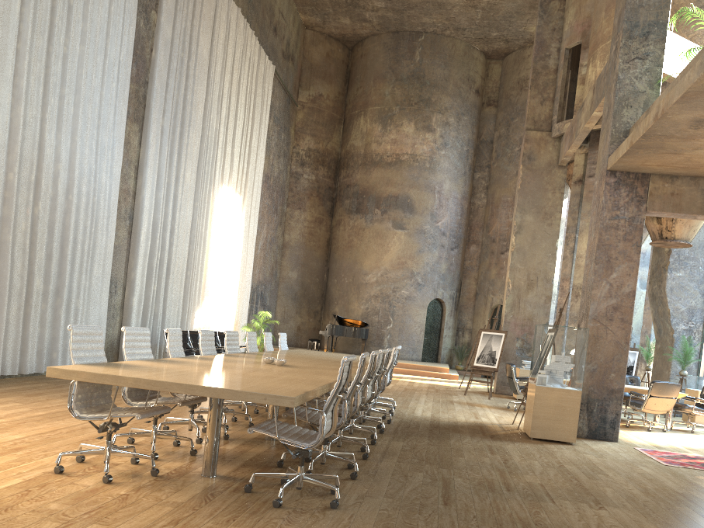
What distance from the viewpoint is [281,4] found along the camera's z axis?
72.0ft

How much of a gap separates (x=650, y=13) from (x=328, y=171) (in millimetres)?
16380

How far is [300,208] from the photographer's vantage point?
24903 mm

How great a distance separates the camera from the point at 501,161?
81.5ft

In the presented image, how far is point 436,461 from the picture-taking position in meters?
6.51

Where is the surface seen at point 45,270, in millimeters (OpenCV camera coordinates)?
(-4450, 103, 9965)

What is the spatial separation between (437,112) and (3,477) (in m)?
21.7

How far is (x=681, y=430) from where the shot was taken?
40.4 ft

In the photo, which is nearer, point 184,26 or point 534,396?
point 534,396

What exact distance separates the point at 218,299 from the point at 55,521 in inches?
554

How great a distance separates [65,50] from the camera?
33.6 ft

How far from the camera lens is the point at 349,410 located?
18.9 ft

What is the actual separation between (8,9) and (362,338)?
604 inches

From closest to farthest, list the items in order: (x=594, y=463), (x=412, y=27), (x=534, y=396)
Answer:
(x=594, y=463) → (x=534, y=396) → (x=412, y=27)

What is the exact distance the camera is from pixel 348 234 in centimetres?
2465

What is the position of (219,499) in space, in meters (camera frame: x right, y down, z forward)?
(-0.87, 1.53, 4.30)

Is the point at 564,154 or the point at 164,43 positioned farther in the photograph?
the point at 564,154

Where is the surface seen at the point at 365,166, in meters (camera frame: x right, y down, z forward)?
(0.46, -3.37, 24.59)

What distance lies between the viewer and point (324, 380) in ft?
18.1

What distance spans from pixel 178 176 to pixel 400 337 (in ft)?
37.2

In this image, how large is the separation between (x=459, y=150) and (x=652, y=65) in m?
14.7

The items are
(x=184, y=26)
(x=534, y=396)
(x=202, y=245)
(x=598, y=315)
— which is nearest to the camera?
(x=534, y=396)

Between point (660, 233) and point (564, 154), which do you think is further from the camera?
point (564, 154)
